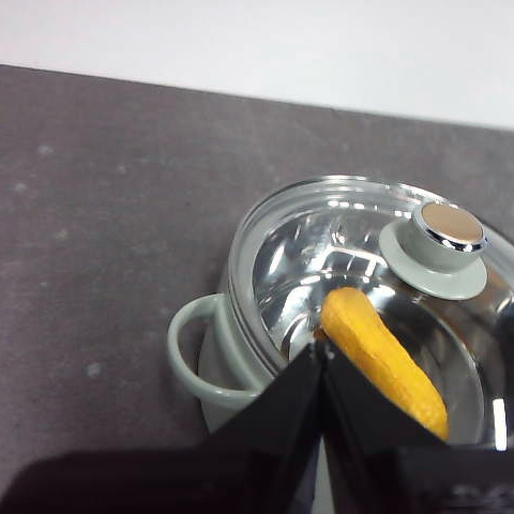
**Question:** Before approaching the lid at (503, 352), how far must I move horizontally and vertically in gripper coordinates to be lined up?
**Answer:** 13.7 cm right and 12.2 cm down

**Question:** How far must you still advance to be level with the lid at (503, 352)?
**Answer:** 20.1 cm

